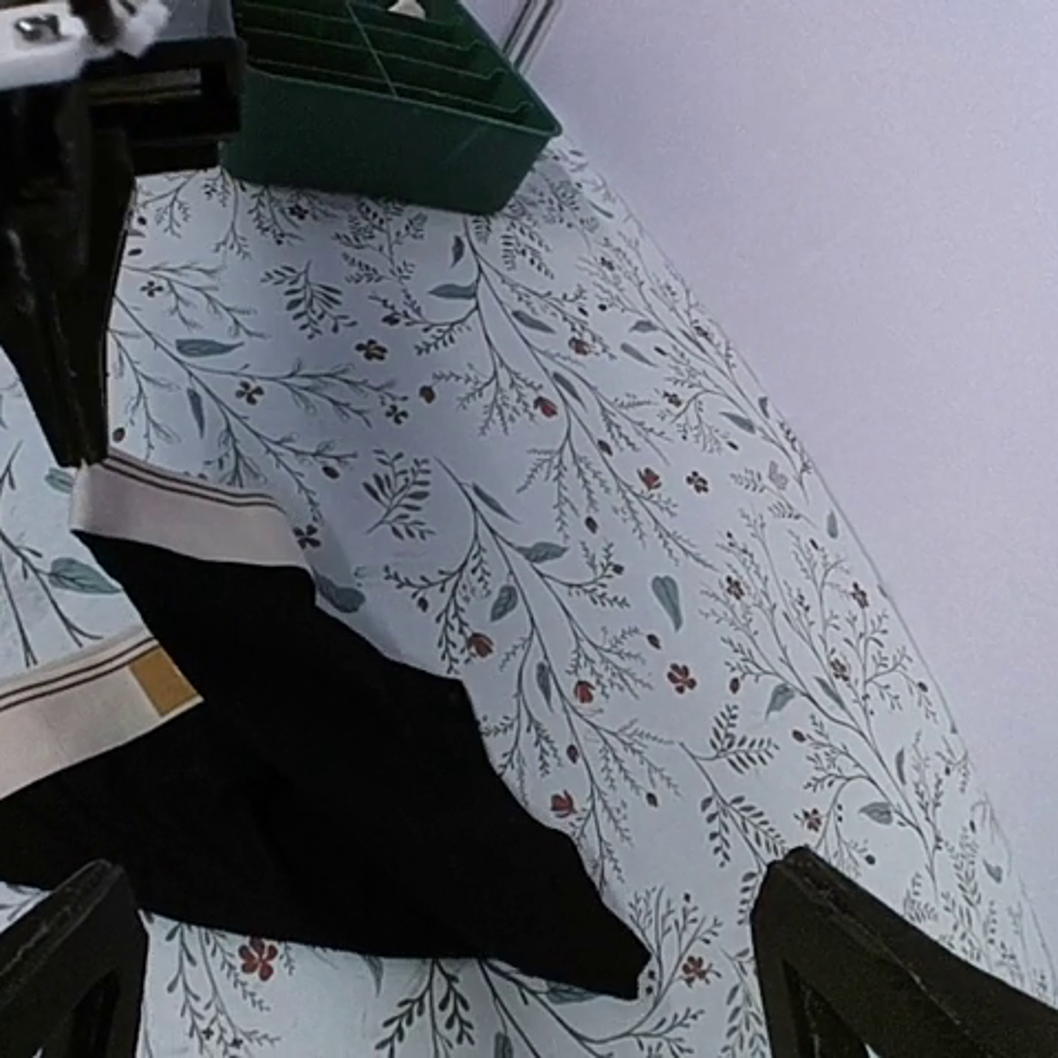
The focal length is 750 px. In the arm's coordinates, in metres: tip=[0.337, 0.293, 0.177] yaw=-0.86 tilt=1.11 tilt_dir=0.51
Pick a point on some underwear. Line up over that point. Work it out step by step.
Underwear: at (311, 799)
Going straight down, the gripper lands at: (260, 957)
Error right in the image ≈ 0.013 m
Error up in the image ≈ 0.057 m
Image right, in the arm's axes = (cos(yaw), sin(yaw)) = (cos(-0.86), sin(-0.86)) = (0.652, -0.758)
Image up, in the arm's axes = (-sin(yaw), cos(yaw)) = (0.758, 0.652)
Move = error right × image right + error up × image up = 0.013 × (0.652, -0.758) + 0.057 × (0.758, 0.652) = (0.052, 0.027) m
Goal = tip + move = (0.337, 0.293) + (0.052, 0.027) = (0.389, 0.320) m
Distance to move = √(0.052² + 0.027²) = 0.059 m
Lined up to begin with (within 0.02 m)? 0.059 ≥ 0.02, so no
